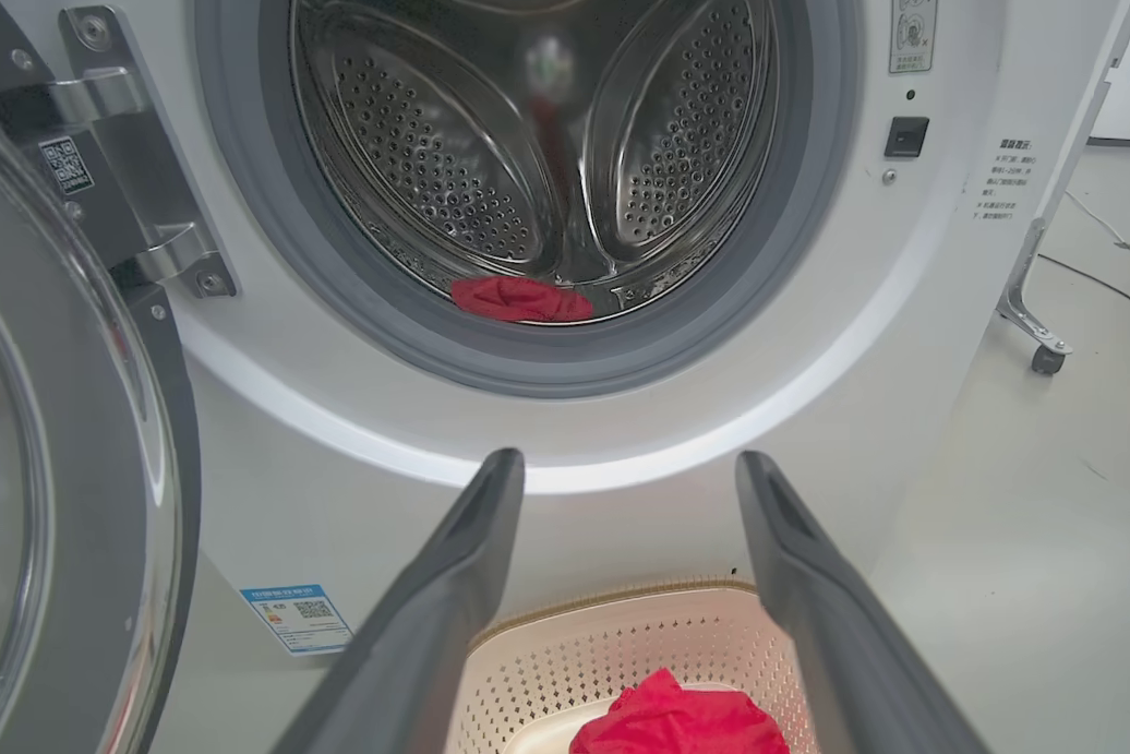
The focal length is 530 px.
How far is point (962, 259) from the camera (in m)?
0.311
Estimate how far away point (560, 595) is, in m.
0.460
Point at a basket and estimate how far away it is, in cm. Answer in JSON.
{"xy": [555, 661], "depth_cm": 41.6}
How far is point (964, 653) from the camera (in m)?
0.511
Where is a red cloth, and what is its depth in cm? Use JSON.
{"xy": [676, 734], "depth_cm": 32.0}
